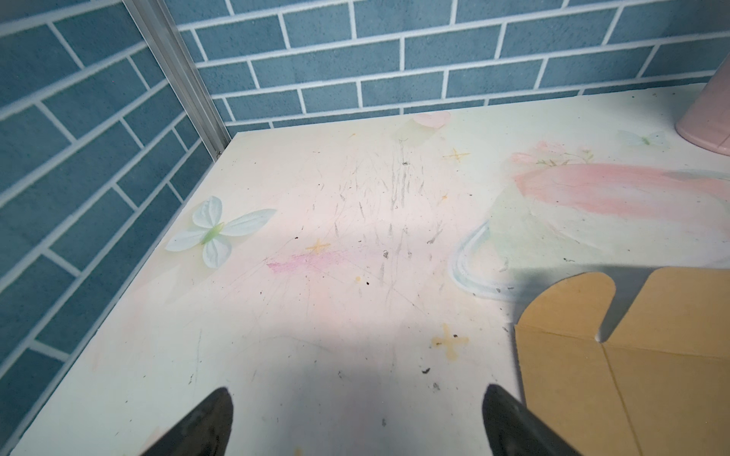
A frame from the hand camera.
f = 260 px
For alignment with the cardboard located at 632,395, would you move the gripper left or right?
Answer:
Right
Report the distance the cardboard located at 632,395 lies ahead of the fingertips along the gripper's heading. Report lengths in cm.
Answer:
3.2 cm
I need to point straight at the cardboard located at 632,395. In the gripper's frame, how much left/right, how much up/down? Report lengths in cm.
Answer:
Right 15.9 cm, then down 4.6 cm
